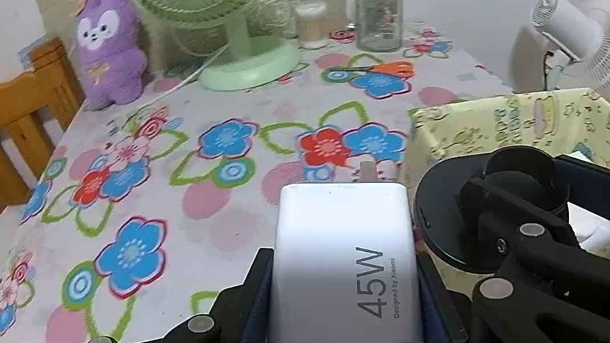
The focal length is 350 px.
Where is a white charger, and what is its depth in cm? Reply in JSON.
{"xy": [345, 288], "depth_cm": 9.8}
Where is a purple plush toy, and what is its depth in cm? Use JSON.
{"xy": [110, 61], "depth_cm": 46.8}
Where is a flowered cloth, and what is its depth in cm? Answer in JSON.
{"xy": [152, 211], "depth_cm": 32.5}
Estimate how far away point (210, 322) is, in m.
0.07
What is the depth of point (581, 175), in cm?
11.7
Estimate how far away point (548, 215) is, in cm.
8.8
